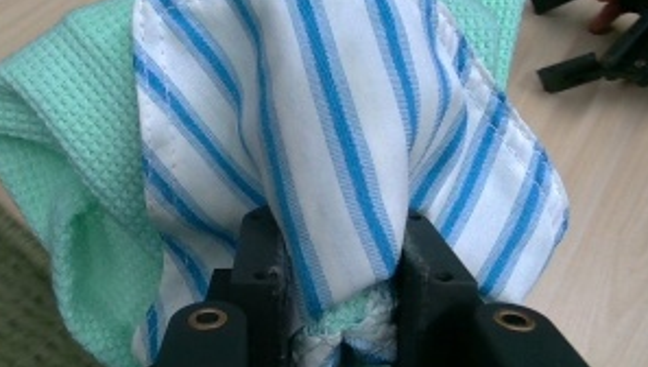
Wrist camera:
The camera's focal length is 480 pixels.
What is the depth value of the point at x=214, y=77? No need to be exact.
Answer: 0.10 m
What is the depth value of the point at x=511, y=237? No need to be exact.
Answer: 0.11 m
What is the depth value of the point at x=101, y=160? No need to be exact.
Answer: 0.11 m
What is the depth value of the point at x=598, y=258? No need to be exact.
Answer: 0.33 m
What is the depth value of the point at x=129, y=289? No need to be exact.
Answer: 0.14 m
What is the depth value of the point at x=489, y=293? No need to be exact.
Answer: 0.10 m
